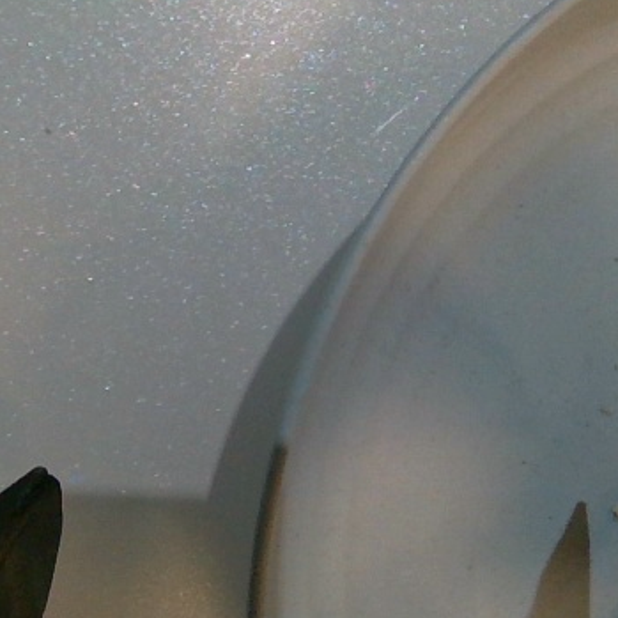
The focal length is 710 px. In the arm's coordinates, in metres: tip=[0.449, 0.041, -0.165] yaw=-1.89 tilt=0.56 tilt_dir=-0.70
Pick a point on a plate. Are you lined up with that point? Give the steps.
Plate: at (590, 305)
Going straight down, the gripper lands at: (331, 492)
Offset right in the image ≈ 0.042 m
Offset up in the image ≈ 0.030 m
Image right, in the arm's axes = (cos(yaw), sin(yaw)) = (cos(-1.89), sin(-1.89)) = (-0.314, -0.949)
Image up, in the arm's axes = (-sin(yaw), cos(yaw)) = (0.949, -0.314)
Move = offset right × image right + offset up × image up = 0.042 × (-0.314, -0.949) + 0.030 × (0.949, -0.314) = (0.015, -0.049) m
Target = tip + move = (0.449, 0.041) + (0.015, -0.049) = (0.464, -0.008) m
Length of the move = √(0.015² + (-0.049)²) = 0.051 m
Lined up (within 0.02 m)? 0.051 ≥ 0.02, so no
